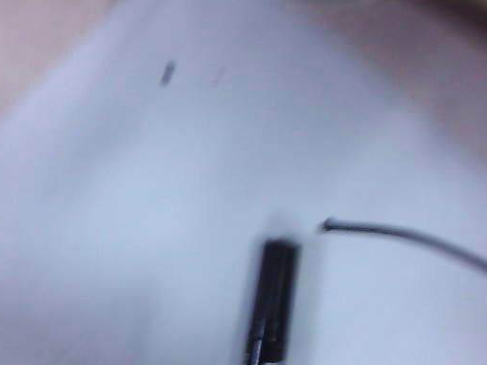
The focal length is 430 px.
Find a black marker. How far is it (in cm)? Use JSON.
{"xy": [267, 337], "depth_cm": 17.0}
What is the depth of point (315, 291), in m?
0.184
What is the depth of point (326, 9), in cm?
19.6
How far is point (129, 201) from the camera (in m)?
0.192
